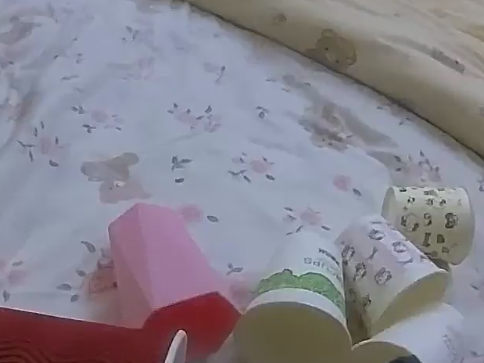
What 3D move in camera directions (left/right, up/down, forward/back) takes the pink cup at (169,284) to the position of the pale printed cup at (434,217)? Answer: right 21.6 cm, up 3.8 cm, forward 8.9 cm
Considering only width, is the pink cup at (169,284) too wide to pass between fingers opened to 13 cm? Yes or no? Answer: no
